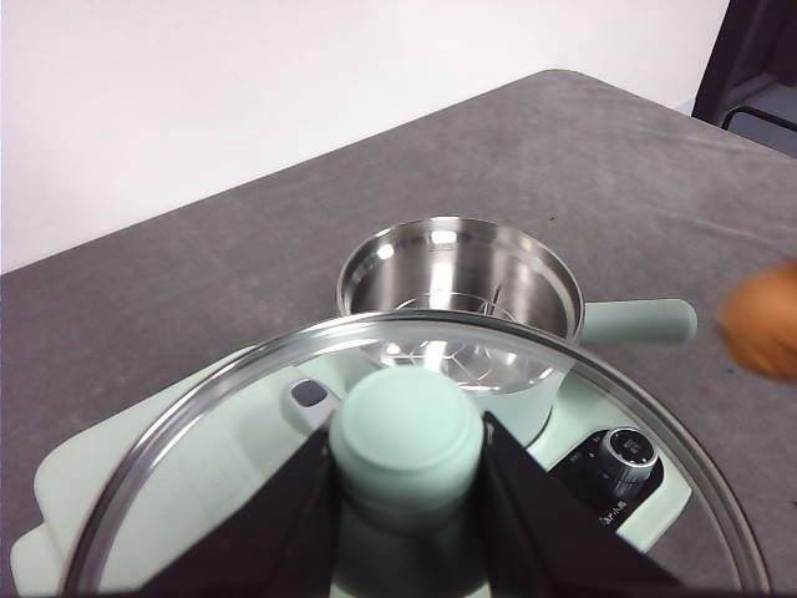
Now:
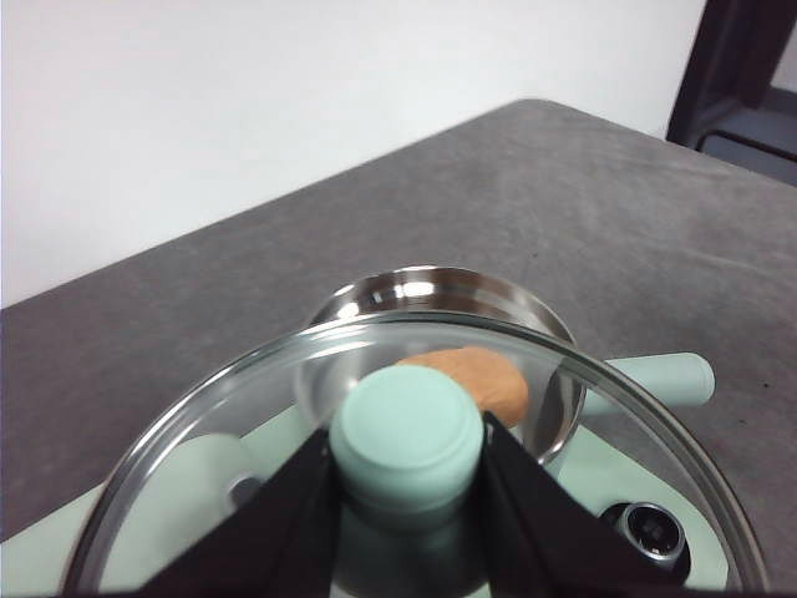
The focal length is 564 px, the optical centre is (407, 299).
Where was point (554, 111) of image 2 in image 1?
[580, 82]
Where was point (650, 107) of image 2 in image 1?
[679, 81]
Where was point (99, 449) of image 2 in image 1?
[162, 368]
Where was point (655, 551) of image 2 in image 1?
[633, 462]
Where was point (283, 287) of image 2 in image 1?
[319, 238]
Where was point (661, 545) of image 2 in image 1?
[638, 457]
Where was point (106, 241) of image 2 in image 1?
[161, 191]
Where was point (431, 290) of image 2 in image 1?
[455, 239]
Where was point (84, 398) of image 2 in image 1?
[147, 326]
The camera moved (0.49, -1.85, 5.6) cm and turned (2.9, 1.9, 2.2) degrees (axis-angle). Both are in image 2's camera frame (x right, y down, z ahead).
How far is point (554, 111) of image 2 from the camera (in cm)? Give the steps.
Match in image 1: (580, 82)
Lens distortion: small
With the camera's turn undone = (580, 82) rotated by (-2.9, -1.9, -2.2) degrees = (549, 110)
Disparity in x = 549 − 554 = -5 px, too small to triangulate
Depth by eye ≈ 90.6 cm
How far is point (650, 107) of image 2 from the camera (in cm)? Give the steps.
Match in image 1: (679, 81)
Lens distortion: small
With the camera's turn undone = (679, 81) rotated by (-2.9, -1.9, -2.2) degrees = (644, 107)
Disparity in x = 644 − 650 = -6 px, too small to triangulate
Depth by eye ≈ 129.5 cm
